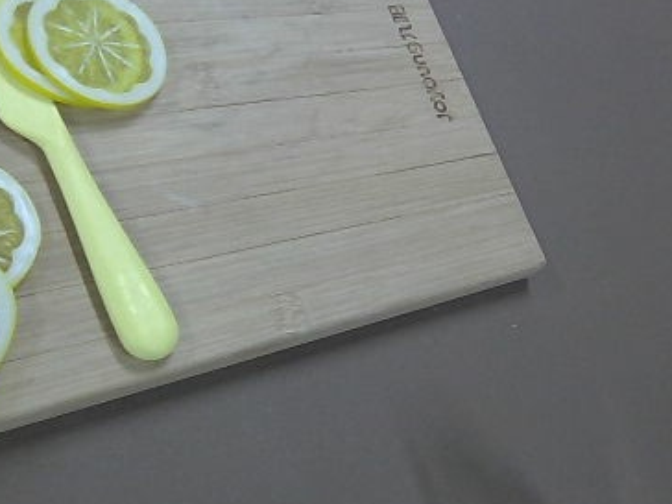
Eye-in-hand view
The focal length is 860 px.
When pixel (87, 157) and pixel (538, 239) are compared by distance to the camera, the closer is pixel (87, 157).
The distance from the camera to pixel (604, 172) is 49.1 centimetres.
The picture puts pixel (575, 237) at a depth of 46.1 centimetres.
